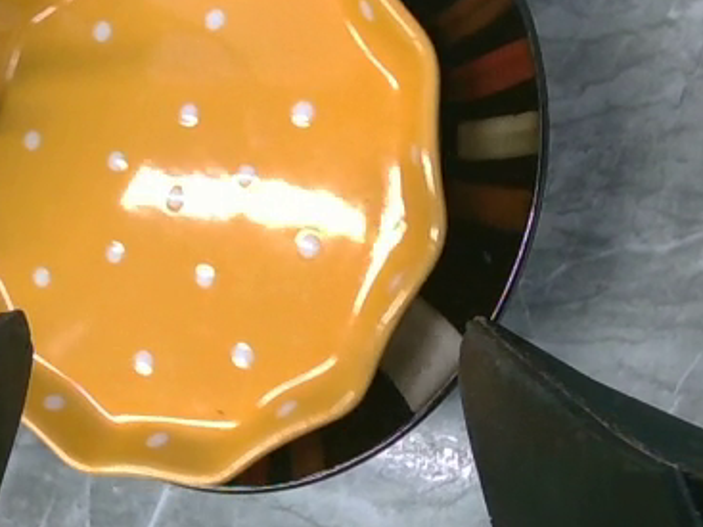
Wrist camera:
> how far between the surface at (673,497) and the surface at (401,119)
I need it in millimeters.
Looks like 157 millimeters.
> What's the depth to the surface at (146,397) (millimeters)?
About 251 millimeters.
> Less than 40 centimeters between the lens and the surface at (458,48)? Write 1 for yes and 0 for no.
1
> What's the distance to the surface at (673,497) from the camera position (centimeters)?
Approximately 7.4 centimeters.
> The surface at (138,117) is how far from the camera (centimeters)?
The surface at (138,117) sits about 25.7 centimeters away.
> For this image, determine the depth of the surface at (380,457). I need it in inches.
Its depth is about 11.0 inches.
